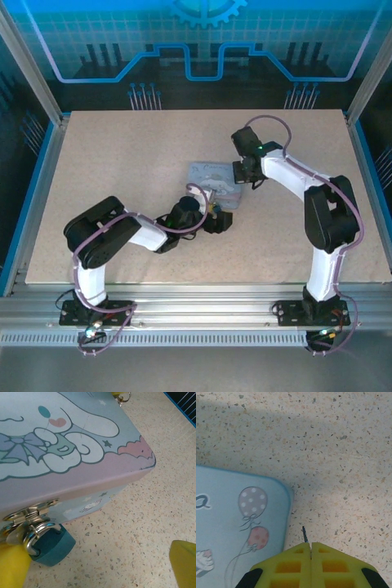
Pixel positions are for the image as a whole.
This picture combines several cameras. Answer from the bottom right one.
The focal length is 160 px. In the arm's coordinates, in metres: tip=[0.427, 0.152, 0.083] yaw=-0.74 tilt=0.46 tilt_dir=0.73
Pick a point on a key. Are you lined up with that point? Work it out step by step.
Key: pixel (304, 535)
Going straight down, the gripper lands at: (307, 526)
Error right in the picture ≈ -0.003 m
Error up in the picture ≈ -0.008 m
Picture right, in the arm's axes = (cos(yaw), sin(yaw)) = (cos(-0.74), sin(-0.74)) = (0.738, -0.674)
Picture up, in the arm's axes = (-sin(yaw), cos(yaw)) = (0.674, 0.738)
Move = error right · picture right + error up · picture up = -0.003 · (0.738, -0.674) + (-0.008) · (0.674, 0.738) = (-0.008, -0.004) m
New position = tip + move = (0.427, 0.152) + (-0.008, -0.004) = (0.419, 0.148) m
Length of the move = √((-0.008)² + (-0.004)²) = 0.009 m
Lined up (within 0.02 m)? 0.009 < 0.02, so yes
